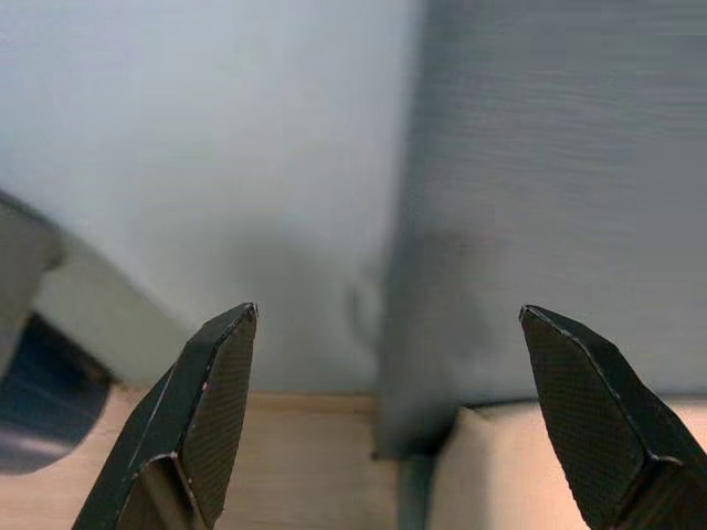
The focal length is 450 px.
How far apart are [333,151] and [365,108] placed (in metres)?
0.039

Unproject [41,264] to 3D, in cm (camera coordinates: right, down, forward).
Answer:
(-24.9, 0.1, 35.3)

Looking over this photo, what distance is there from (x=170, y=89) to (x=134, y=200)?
112 millimetres

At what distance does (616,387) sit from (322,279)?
1.109ft

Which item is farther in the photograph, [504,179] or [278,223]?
[278,223]

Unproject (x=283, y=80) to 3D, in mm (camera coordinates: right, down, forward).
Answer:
(-38, -94, 231)

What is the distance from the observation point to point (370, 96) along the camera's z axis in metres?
0.236

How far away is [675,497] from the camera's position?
68 mm

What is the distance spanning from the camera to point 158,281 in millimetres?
422

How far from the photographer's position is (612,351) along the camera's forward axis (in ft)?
0.278

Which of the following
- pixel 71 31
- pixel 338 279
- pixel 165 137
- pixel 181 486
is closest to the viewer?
pixel 181 486

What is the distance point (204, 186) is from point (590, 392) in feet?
0.907

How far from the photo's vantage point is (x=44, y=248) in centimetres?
36.2

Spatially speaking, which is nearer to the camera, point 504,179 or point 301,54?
point 504,179

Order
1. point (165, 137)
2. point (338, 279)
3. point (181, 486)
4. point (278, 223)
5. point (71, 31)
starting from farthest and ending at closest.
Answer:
point (338, 279) > point (278, 223) > point (165, 137) > point (71, 31) > point (181, 486)

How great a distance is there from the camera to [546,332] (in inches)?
3.97

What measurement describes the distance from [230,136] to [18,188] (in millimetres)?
173

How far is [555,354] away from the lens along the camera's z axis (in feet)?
0.317

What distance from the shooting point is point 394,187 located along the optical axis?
295 mm

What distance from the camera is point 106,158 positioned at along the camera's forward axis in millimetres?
286

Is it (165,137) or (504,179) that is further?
(165,137)

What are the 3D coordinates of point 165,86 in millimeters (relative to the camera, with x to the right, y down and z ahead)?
(-102, -94, 238)

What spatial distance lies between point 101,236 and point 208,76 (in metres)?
0.200
